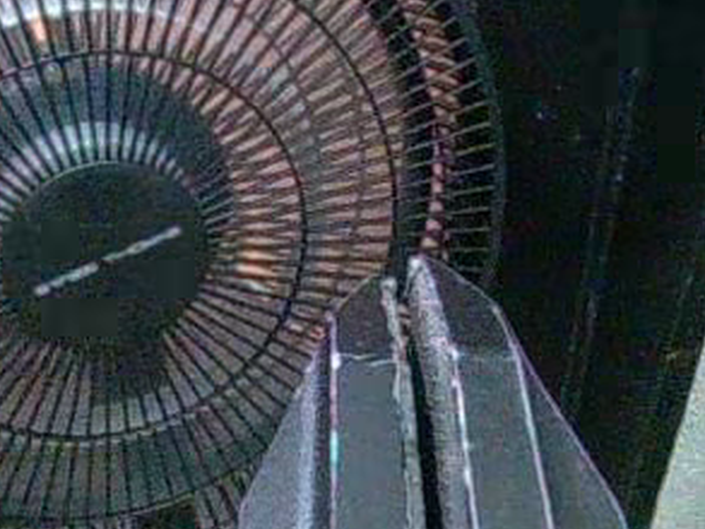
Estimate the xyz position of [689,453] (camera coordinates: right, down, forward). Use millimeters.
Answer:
(176, 98, 543)

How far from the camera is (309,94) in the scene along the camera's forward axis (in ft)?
1.313

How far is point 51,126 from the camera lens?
362 millimetres

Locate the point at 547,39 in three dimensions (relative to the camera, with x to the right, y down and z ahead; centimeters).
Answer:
(7.9, -9.2, 40.3)

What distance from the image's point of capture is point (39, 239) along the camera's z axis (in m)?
0.375

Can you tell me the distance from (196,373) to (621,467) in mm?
221

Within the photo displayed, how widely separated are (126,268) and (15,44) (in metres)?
0.099

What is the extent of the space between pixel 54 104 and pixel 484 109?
0.178 metres

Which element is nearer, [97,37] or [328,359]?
[328,359]

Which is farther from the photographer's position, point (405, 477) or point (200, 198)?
point (200, 198)

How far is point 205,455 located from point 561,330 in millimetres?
178

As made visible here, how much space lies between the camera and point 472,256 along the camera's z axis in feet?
1.483

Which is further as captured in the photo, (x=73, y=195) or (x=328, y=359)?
(x=73, y=195)

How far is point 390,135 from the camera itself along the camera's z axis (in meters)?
0.423

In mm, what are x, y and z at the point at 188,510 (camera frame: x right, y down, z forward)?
(-74, 110, 449)

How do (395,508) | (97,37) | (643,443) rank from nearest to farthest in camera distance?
(395,508)
(97,37)
(643,443)

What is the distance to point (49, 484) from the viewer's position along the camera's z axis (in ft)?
1.393

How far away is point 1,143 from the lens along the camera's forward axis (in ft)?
1.172

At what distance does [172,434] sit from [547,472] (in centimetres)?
37.6

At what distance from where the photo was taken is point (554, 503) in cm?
7.8

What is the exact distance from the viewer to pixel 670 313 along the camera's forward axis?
17.11 inches

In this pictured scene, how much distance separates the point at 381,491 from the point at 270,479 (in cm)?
1.2

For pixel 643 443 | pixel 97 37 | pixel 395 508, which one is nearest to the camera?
pixel 395 508
